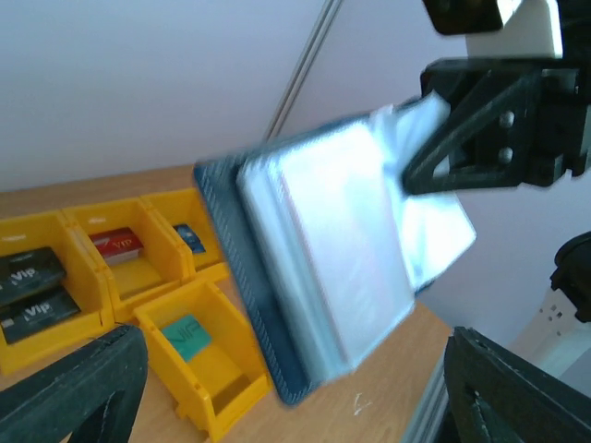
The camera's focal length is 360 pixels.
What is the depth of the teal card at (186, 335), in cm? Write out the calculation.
Actual size ≈ 5.6 cm
Edges: (175, 321), (199, 351)
Apparent size = √((199 − 175)² + (351 − 321)²) = 38 px
Distance = focal length × actual size ÷ apparent size = 360 × 5.6 ÷ 38 = 53.1 cm
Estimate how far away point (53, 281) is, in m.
0.49
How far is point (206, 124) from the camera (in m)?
0.83
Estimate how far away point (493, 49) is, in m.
0.21
